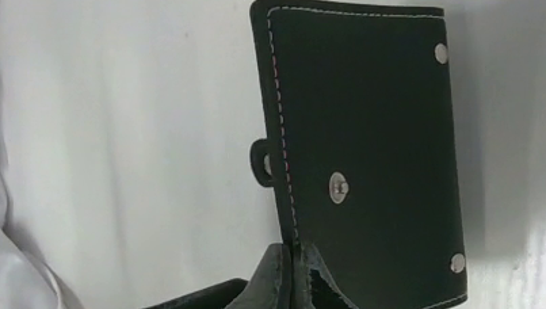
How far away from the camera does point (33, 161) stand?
50.4 cm

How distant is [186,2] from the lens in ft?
1.088

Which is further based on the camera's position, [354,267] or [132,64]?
[132,64]

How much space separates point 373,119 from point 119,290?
0.321 m

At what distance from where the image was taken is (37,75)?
475 mm

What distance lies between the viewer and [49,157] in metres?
0.484

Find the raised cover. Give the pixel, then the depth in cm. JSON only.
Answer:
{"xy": [363, 159], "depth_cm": 17.1}

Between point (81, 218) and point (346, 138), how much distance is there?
1.133 feet

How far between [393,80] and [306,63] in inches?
1.45

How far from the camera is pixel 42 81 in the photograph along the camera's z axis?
47.0 centimetres

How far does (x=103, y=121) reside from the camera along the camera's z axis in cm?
41.4

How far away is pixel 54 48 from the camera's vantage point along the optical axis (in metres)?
0.447

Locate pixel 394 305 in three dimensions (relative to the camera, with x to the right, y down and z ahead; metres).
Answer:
(0.038, 0.048, 0.180)

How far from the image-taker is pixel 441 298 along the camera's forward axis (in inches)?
7.71

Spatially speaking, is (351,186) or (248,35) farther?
(248,35)

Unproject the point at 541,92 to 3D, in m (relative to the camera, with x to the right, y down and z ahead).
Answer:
(0.095, -0.022, 0.203)

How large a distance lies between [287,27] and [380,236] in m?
0.068

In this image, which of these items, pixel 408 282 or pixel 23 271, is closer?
pixel 408 282
